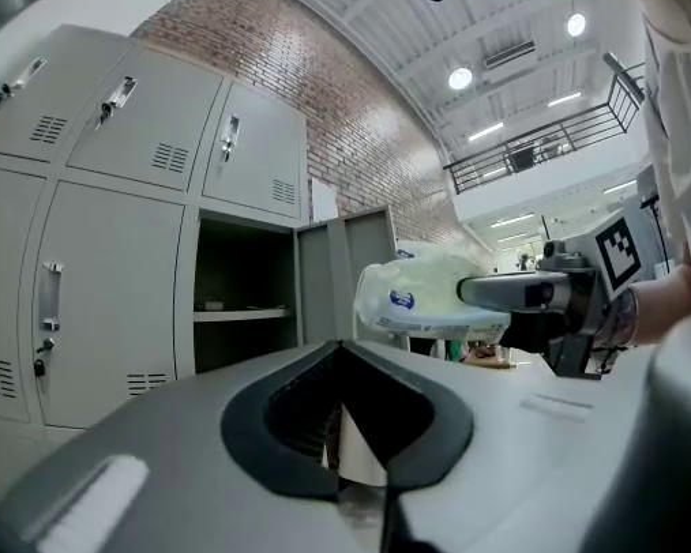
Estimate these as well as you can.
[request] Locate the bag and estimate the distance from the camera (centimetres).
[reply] 424,298, 19 cm
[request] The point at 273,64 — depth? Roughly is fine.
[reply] It's about 100 cm away.
